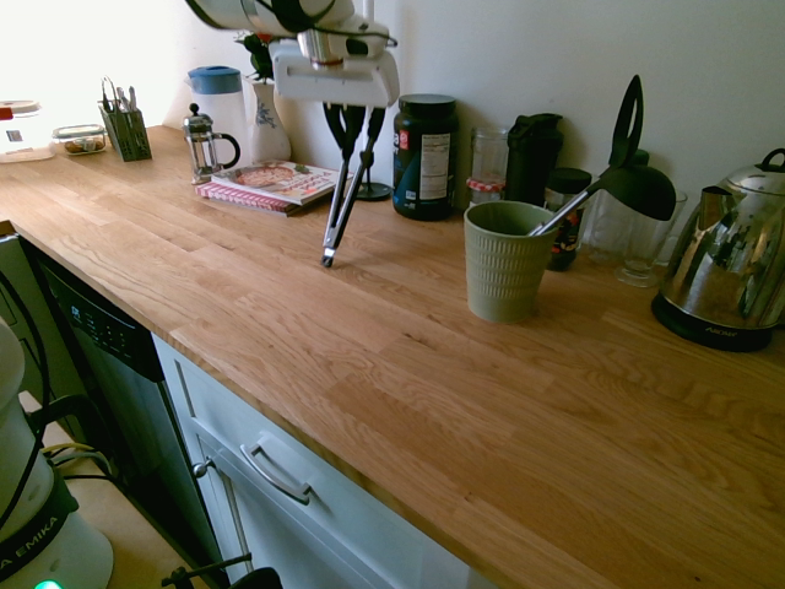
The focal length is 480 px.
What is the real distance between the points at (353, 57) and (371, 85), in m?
0.047
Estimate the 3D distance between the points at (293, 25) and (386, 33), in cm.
15.3
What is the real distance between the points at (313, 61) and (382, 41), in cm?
11.0
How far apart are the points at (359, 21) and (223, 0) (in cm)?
18.3
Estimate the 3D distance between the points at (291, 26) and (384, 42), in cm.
14.6
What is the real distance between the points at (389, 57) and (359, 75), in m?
0.051
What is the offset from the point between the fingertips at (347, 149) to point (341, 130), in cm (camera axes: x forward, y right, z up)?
-3.5, -0.7, 2.0
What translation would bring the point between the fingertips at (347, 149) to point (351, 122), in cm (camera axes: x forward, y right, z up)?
-5.1, 1.1, 2.8
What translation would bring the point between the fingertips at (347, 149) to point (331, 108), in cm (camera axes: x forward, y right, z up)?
-6.1, -2.0, 4.6
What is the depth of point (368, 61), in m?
0.664
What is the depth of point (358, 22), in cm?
65.7
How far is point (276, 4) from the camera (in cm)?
53.7
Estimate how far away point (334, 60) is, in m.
0.681
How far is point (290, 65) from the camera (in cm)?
72.5
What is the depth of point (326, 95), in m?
0.736
